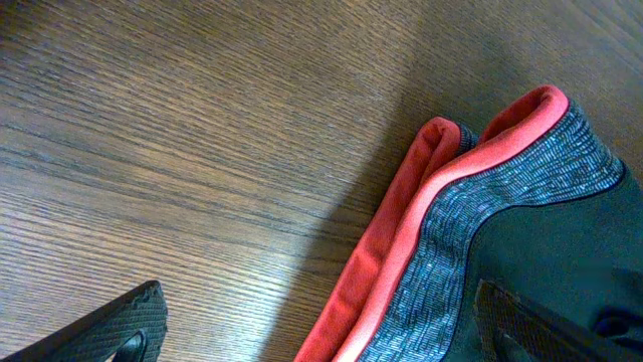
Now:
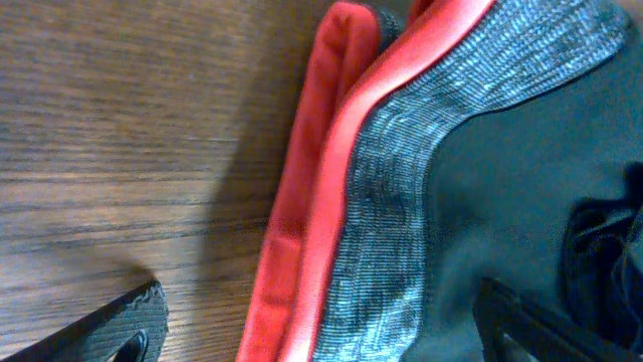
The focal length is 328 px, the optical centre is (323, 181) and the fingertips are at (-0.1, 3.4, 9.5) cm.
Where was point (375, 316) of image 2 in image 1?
[420, 325]
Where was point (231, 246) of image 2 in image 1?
[330, 253]
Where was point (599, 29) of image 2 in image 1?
[601, 170]
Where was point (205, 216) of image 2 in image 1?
[320, 227]
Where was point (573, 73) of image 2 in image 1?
[584, 193]
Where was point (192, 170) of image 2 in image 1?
[323, 195]
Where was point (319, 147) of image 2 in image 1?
[408, 201]
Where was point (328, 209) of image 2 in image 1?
[406, 240]
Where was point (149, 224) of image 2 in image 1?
[288, 221]
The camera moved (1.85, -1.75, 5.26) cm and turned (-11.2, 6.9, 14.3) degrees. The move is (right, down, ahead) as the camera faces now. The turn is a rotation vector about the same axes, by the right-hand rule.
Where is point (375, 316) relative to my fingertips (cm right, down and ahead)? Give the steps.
Same point in image 1: (420, 325)
Lens distortion: small
Corrected for the turn = (420, 325) rotated by (11.2, -6.9, -14.3) degrees = (396, 230)
Parallax in y = 230 - 316 = -86 px
Pixels from centre = 230 - 181 = 49 px
Depth = (focal length × move down - pixels from centre × move ahead) / parallax = (328 × (-1.75) - 49 × 5.26) / (-86) = (-574 - 257.74) / (-86) = -831.74 / (-86) = 9.7 cm
Right of the camera = (x - centre x) × depth / focal length = (375 - 323) × 9.7 / 328 = 1.5 cm
Down from the camera = (y - centre y) × depth / focal length = (316 - 181) × 9.7 / 328 = 4.0 cm
From the fingertips = (right, down, depth) - fingertips = (1.5, 4.0, 9.7) - (-0.1, 3.4, 9.5) = (1.6, 0.6, 0.2) cm
If I closed now, would that point be between the fingertips? yes
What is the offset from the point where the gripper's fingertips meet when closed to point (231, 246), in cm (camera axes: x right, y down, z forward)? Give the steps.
Same point in image 1: (330, 253)
Lens distortion: small
Corrected for the turn = (330, 253) rotated by (11.2, -6.9, -14.3) degrees = (300, 189)
Parallax in x = 300 - 231 = 69 px
Pixels from centre = 300 - 323 = -23 px
Depth = (focal length × move right - pixels from centre × move ahead) / parallax = (328 × 1.85 - (-23) × 5.26) / 69 = (606.8 - (-120.98)) / 69 = 727.78 / 69 = 10.5 cm
Right of the camera = (x - centre x) × depth / focal length = (231 - 323) × 10.5 / 328 = -2.9 cm
Down from the camera = (y - centre y) × depth / focal length = (246 - 181) × 10.5 / 328 = 2.1 cm
From the fingertips = (right, down, depth) - fingertips = (-2.9, 2.1, 10.5) - (-0.1, 3.4, 9.5) = (-2.8, -1.3, 1.0) cm
If I closed now, would that point be between the fingertips? no
